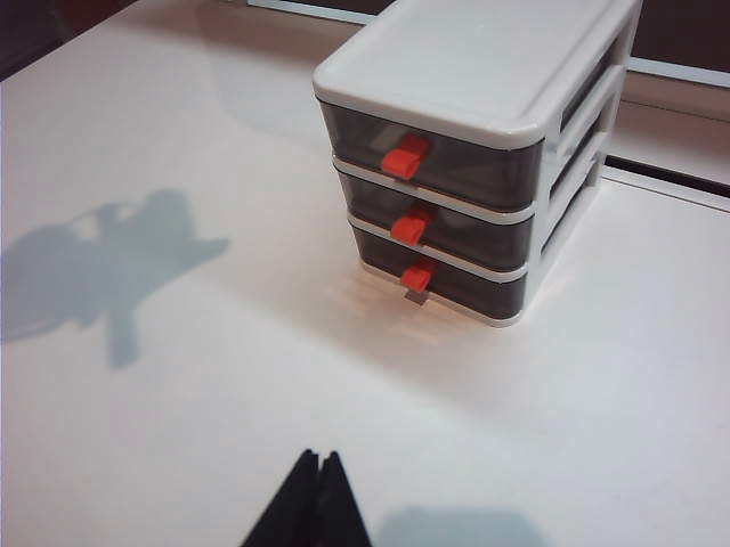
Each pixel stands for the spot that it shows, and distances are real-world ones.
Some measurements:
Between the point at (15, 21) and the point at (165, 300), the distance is 282.1 centimetres.
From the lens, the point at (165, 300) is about 40.8 centimetres away.
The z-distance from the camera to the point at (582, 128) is 29.5 centimetres.
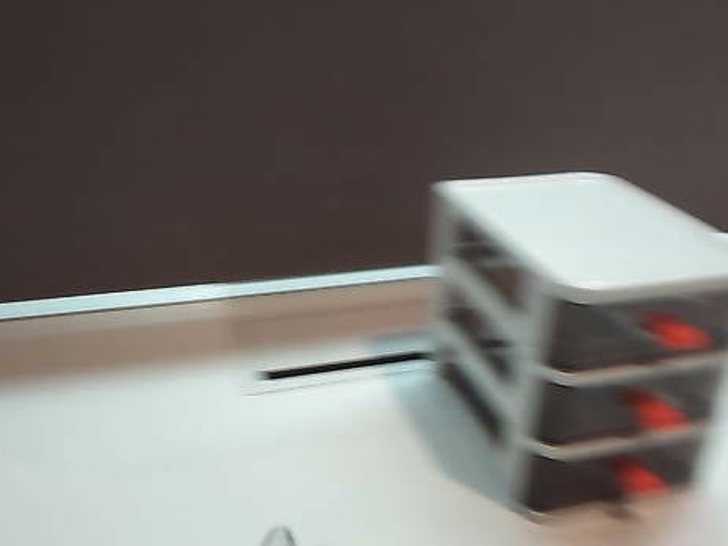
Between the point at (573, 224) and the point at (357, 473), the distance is 20.5 centimetres.
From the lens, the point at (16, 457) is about 44.8 centimetres away.
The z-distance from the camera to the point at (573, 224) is 42.7 centimetres.
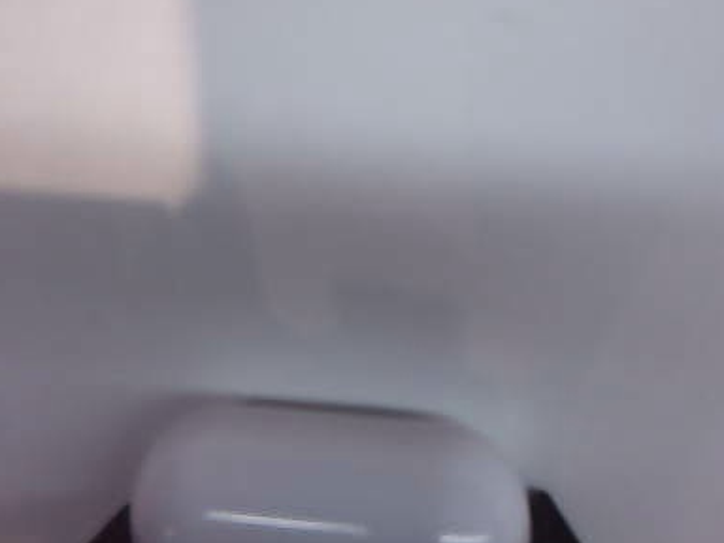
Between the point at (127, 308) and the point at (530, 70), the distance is 5.5 centimetres.
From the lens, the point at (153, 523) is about 9.1 centimetres away.
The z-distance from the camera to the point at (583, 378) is 9.9 centimetres.
